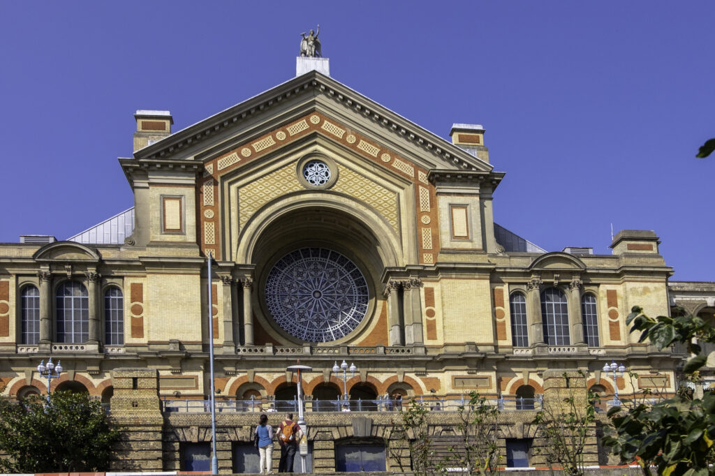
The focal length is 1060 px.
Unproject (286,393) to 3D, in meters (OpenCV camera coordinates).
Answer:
(-3.68, 8.10, 55.03)

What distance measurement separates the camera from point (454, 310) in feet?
183

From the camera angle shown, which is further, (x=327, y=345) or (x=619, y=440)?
(x=327, y=345)

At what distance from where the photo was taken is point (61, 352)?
171 feet

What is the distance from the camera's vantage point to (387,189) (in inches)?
2286

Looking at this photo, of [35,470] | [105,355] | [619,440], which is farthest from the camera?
[105,355]

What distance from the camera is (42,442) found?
37.3 m

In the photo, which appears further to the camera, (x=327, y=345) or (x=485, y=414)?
(x=327, y=345)

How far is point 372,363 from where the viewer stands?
54.4 m

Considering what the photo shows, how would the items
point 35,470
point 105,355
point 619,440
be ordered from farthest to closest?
1. point 105,355
2. point 35,470
3. point 619,440

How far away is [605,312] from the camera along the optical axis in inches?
2307

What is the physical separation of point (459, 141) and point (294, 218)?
10.5 meters

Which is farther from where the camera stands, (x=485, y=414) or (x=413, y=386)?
(x=413, y=386)

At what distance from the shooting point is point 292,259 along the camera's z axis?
60281 millimetres

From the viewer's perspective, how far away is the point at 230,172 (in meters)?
56.6

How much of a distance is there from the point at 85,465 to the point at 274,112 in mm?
26053

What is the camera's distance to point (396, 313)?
56.8m

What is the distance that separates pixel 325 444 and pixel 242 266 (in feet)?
52.3

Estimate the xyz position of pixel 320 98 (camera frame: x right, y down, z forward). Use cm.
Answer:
(-206, -773, 5853)

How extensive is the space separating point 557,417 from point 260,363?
757 inches

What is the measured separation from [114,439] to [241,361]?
1609 cm

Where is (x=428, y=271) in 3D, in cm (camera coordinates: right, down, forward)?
(378, 177, 5662)

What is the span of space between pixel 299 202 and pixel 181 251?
22.8 feet
